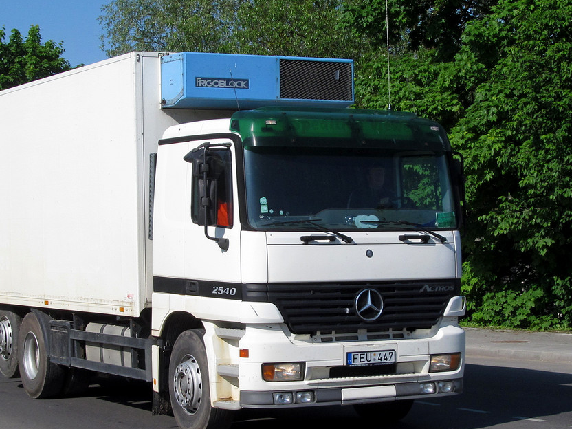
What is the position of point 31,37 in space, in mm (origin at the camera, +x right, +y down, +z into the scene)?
(-10632, -7411, 36231)

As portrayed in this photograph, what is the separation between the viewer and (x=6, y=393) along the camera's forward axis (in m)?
11.3

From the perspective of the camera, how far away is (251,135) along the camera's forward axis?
289 inches

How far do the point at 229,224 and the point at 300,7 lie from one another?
87.7 ft

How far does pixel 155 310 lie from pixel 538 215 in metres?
10.4

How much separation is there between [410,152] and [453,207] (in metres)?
0.64

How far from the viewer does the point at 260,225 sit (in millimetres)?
7207

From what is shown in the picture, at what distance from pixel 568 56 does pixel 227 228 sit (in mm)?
10490

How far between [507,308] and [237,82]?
1200cm

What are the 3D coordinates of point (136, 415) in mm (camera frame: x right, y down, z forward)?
(-1632, 2194, 9603)

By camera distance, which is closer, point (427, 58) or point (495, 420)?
point (495, 420)

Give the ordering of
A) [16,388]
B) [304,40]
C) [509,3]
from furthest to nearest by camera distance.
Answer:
[304,40] → [509,3] → [16,388]

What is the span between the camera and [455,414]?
9.32 metres

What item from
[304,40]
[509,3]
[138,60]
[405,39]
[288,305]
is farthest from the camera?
[304,40]

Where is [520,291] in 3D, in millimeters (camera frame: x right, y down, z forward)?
(5085, 1673, 19441)

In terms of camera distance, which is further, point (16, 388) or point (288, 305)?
point (16, 388)

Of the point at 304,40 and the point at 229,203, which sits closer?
the point at 229,203

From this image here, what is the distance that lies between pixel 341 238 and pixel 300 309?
691 millimetres

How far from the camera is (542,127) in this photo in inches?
627

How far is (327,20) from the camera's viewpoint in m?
32.9

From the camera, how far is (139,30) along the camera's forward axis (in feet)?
145

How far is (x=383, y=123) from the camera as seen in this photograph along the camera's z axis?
800 cm

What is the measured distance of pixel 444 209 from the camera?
8.04 meters
